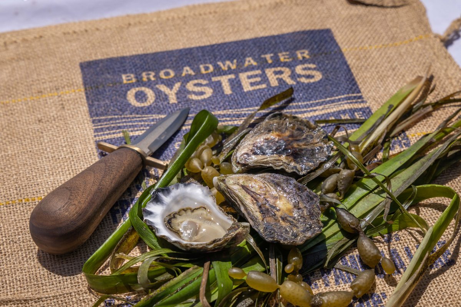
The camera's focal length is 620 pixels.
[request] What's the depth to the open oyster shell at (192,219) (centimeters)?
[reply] 42.8 cm
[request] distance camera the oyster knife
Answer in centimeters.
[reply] 42.7 cm
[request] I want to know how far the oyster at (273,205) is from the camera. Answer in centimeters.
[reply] 41.9 cm
